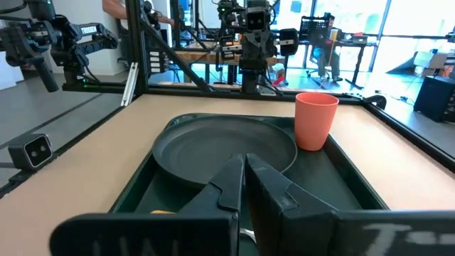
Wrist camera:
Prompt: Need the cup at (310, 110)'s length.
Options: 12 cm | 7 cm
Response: 12 cm

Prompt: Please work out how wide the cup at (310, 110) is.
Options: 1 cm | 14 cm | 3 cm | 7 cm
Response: 7 cm

